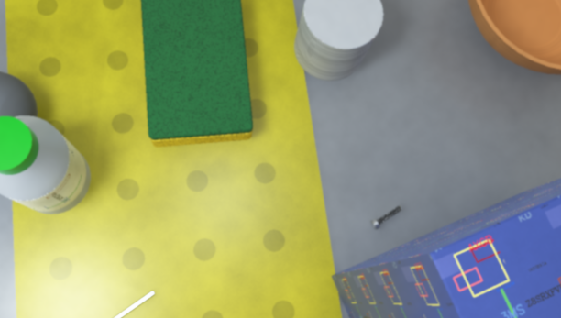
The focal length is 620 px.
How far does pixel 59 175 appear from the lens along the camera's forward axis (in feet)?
1.19

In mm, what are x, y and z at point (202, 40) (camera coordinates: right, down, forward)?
(-55, -83, 435)

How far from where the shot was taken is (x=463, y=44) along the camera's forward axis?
0.48 meters

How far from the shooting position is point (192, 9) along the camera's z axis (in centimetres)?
43.9

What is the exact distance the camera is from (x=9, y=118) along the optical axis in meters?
0.34

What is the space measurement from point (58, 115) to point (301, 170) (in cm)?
17.8

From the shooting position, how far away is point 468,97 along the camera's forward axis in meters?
0.47

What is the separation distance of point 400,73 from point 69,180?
9.89 inches

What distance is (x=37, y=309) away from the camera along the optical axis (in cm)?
41.2

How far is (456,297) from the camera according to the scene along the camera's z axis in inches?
8.61

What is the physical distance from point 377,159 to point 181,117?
5.73 inches

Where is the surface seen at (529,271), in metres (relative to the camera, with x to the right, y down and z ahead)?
(0.089, 0.040, 0.223)

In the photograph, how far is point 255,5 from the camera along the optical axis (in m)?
0.47

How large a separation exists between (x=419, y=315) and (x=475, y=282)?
5.1 centimetres

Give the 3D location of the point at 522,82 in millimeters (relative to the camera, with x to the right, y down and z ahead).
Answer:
(187, -59, 479)

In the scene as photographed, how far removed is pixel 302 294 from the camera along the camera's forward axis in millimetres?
428
